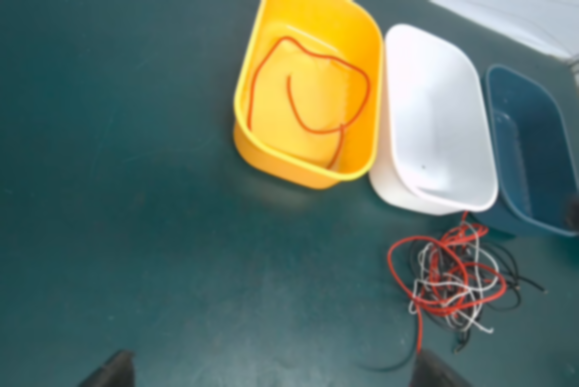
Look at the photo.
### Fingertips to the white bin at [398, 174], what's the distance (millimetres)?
roughly 283 millimeters

